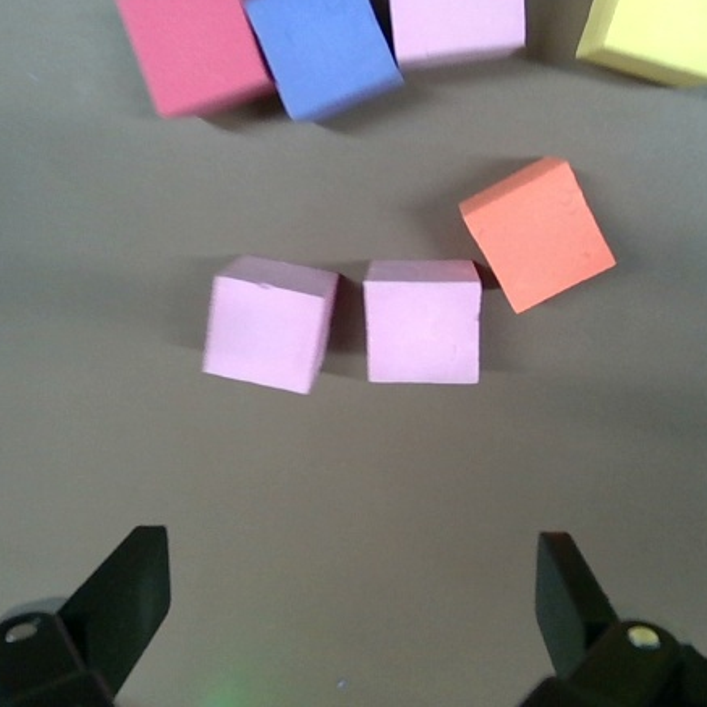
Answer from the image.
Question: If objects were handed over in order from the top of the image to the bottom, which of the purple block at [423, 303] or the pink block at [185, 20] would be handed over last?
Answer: The purple block.

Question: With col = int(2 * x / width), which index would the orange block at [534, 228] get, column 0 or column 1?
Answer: Column 1.

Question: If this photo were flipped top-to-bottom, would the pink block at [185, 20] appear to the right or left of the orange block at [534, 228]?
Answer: Left.

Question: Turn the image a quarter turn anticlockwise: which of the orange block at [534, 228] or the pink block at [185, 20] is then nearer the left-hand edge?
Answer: The pink block.

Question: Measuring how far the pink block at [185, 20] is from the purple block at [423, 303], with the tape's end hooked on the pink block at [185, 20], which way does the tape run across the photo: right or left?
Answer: Right.

